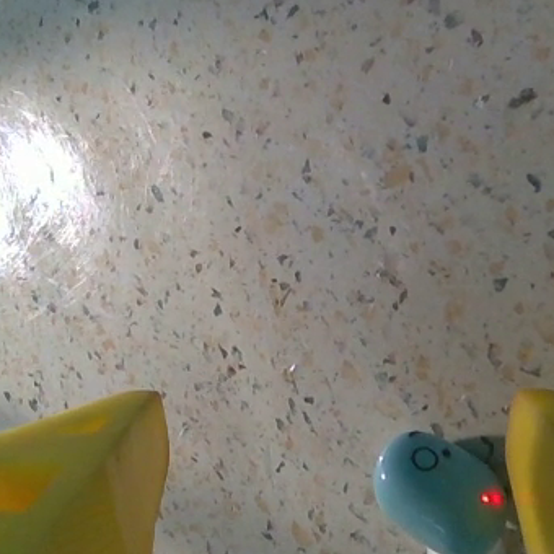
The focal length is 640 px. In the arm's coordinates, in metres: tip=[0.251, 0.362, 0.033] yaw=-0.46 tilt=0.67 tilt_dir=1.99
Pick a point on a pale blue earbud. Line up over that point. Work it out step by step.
Pale blue earbud: pixel (437, 494)
Spot straight below the gripper: (402, 376)
Error right in the picture ≈ 0.010 m
Error up in the picture ≈ -0.015 m
Picture right, in the arm's axes = (cos(yaw), sin(yaw)) = (cos(-0.46), sin(-0.46)) = (0.896, -0.444)
Picture up, in the arm's axes = (-sin(yaw), cos(yaw)) = (0.444, 0.896)
Move = error right · picture right + error up · picture up = 0.010 · (0.896, -0.444) + (-0.015) · (0.444, 0.896) = (0.002, -0.018) m
New position = tip + move = (0.251, 0.362) + (0.002, -0.018) = (0.253, 0.344) m
Length of the move = √(0.002² + (-0.018)²) = 0.018 m
Lined up to begin with (within 0.02 m)? 0.018 < 0.02, so yes
